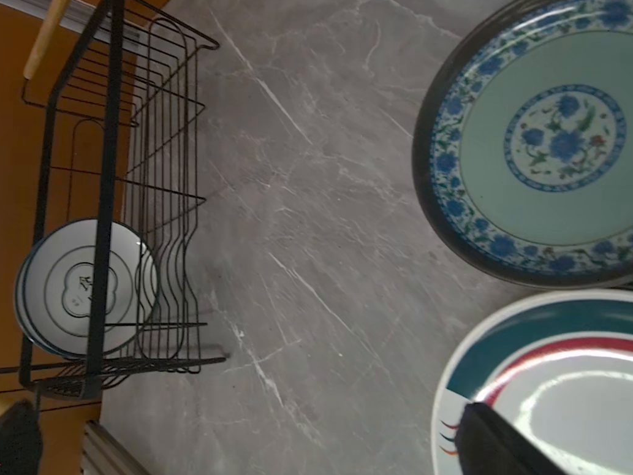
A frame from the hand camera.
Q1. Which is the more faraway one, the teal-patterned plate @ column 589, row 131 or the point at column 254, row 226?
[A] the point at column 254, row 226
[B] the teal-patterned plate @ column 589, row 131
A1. A

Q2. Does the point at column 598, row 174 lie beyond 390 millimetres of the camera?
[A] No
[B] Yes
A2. A

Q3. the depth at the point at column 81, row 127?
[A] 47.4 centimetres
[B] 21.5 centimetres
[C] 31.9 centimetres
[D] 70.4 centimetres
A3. D

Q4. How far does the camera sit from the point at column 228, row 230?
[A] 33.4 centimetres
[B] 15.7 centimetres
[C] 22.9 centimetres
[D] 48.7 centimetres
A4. D

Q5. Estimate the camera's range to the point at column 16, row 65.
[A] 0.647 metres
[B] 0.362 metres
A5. A

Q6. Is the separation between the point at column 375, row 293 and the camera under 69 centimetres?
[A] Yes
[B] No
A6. A

